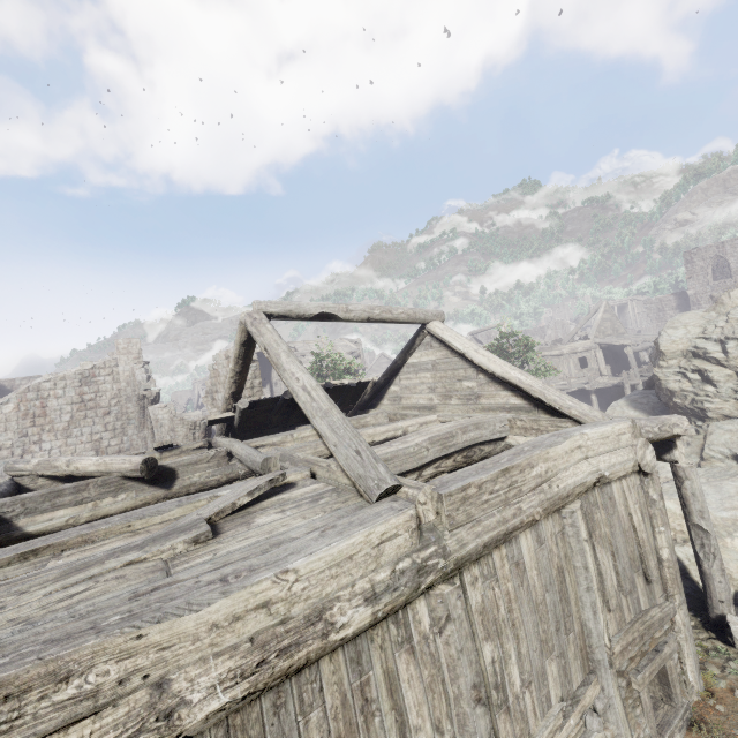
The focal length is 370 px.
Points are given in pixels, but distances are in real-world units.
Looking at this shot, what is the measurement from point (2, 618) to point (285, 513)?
2349 mm

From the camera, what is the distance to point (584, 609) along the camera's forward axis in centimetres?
491

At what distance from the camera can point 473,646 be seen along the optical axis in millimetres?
3689

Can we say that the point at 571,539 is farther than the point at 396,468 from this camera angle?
No

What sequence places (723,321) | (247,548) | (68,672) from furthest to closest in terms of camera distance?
1. (723,321)
2. (247,548)
3. (68,672)

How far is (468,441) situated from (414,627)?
422cm

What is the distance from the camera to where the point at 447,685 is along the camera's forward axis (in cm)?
358

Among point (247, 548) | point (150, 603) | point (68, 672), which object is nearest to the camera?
point (68, 672)

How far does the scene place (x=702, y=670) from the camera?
669 centimetres

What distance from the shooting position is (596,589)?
492 cm

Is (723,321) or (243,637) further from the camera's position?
(723,321)

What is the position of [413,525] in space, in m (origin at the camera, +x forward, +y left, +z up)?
(3.66, -0.44, -1.55)

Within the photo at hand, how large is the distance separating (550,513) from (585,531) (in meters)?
0.69

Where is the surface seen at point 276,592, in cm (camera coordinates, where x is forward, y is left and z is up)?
(286, 72, -173)

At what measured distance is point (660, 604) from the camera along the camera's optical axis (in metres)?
5.94

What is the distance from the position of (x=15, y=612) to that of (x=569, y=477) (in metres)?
5.90

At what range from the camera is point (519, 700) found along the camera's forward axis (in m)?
4.06

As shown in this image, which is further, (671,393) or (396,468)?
(671,393)

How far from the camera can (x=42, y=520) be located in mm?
6918

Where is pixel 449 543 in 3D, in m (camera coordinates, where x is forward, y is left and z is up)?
(3.82, -0.83, -1.81)

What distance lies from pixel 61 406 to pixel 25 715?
24.7 meters

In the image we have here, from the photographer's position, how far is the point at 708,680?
643 centimetres

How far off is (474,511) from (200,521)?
9.81ft
